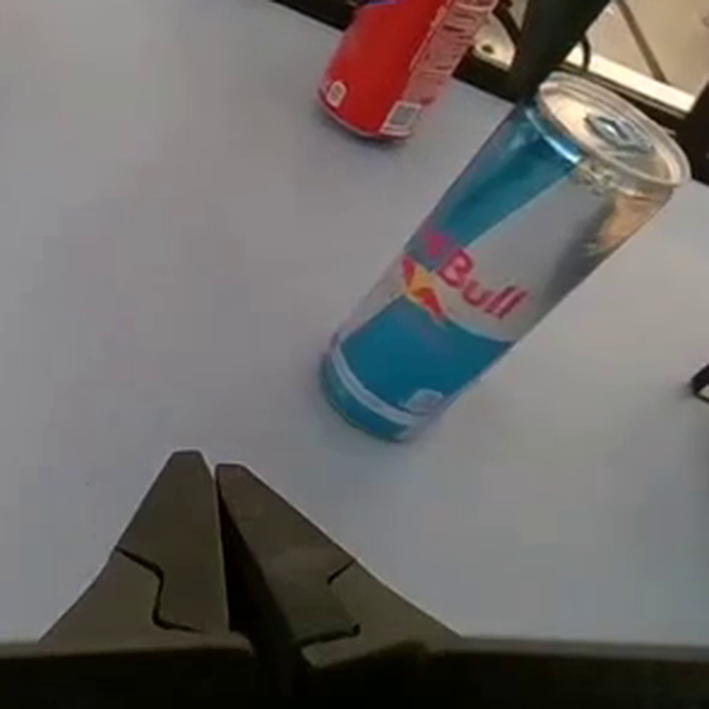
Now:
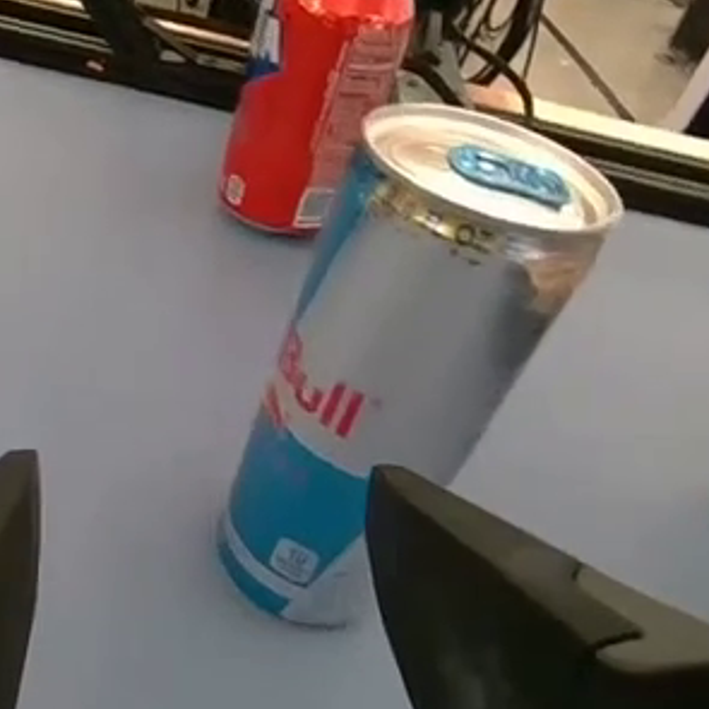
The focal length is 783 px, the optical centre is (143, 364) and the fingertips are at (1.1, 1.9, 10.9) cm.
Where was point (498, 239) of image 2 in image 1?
[613, 181]
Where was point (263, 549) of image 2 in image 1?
[392, 392]
